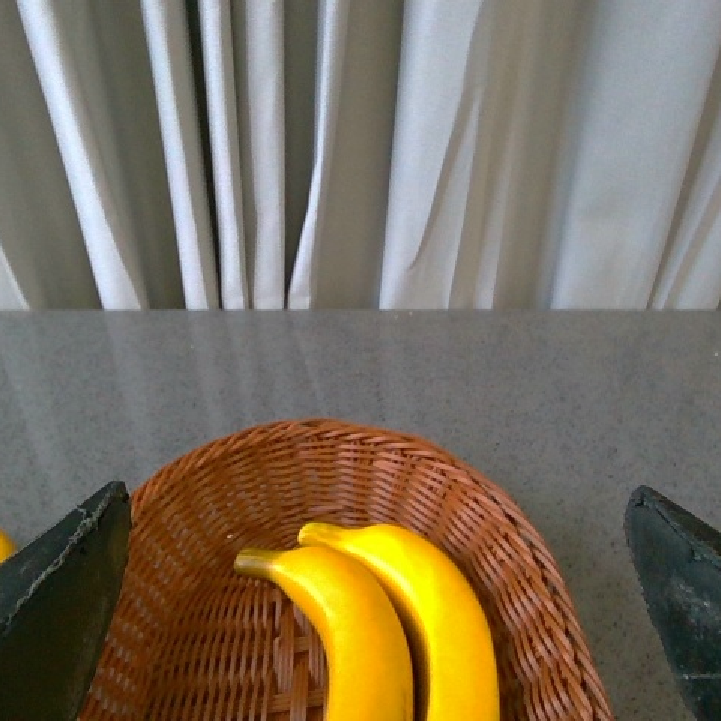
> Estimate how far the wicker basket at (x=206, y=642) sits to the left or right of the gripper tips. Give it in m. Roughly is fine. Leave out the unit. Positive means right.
-0.07
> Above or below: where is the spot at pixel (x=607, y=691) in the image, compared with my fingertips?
below
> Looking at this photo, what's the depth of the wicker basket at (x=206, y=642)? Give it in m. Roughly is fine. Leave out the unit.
0.32
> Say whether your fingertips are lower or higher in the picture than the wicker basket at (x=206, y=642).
higher
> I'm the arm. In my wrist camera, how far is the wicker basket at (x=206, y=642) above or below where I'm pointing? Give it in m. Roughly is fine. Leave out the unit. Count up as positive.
-0.22
